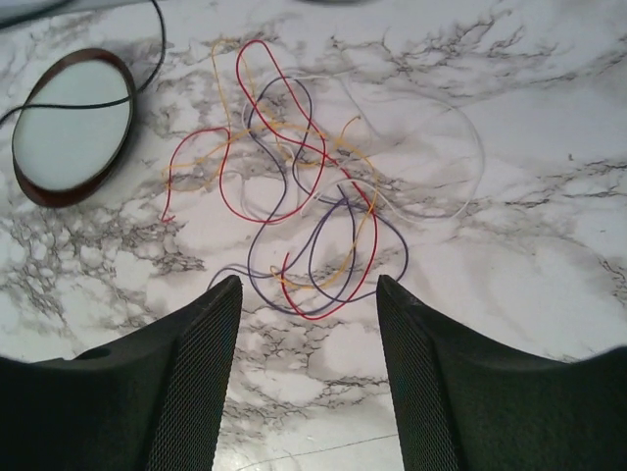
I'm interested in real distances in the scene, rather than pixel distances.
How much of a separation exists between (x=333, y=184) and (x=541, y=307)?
19.4 cm

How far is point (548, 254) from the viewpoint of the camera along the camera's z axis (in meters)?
0.283

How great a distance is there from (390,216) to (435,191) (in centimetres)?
4.2

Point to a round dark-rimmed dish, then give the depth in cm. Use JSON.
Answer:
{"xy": [73, 126], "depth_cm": 46.4}

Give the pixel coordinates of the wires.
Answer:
(294, 196)

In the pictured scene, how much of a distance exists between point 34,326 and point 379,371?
42.1 centimetres

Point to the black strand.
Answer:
[157,70]

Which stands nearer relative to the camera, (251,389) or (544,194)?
(544,194)

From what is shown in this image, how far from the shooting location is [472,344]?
0.080m

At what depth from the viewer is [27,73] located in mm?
553

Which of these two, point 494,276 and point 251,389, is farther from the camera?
point 251,389

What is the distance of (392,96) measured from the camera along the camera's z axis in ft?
1.141

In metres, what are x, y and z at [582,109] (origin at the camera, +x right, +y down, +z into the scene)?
(0.204, -0.098, 0.291)

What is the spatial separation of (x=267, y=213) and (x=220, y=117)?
12.7 centimetres

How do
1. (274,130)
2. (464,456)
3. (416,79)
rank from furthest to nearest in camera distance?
(274,130) > (416,79) > (464,456)

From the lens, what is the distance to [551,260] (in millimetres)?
282

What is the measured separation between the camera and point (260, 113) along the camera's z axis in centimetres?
39.6

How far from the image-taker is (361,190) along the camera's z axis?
1.126 ft

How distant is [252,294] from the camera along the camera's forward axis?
36.5cm

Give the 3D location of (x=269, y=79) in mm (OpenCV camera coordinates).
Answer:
(-47, -164, 399)
